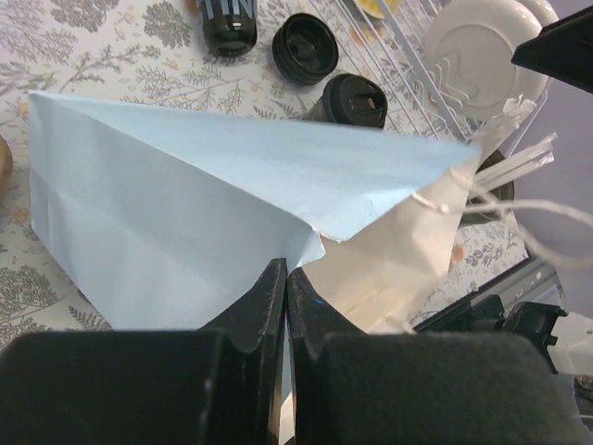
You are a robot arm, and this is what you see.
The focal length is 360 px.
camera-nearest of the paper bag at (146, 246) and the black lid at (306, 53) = paper bag
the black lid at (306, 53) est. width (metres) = 0.09
